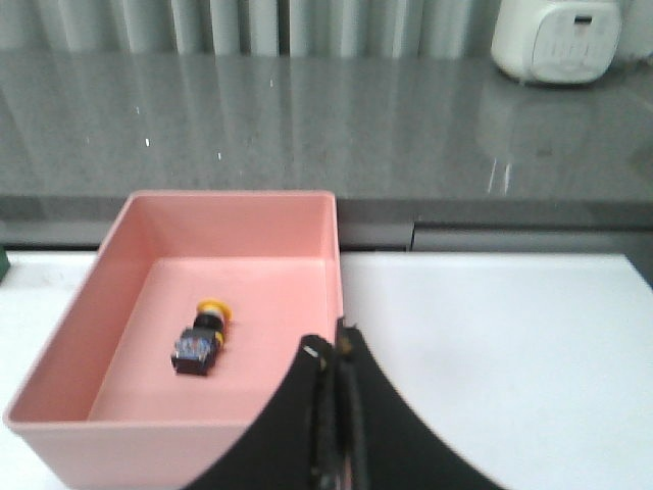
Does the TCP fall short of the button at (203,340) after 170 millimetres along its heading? Yes
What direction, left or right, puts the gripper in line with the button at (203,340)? Left
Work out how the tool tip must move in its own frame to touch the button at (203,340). 123 millimetres to the left, 202 millimetres down, 328 millimetres forward
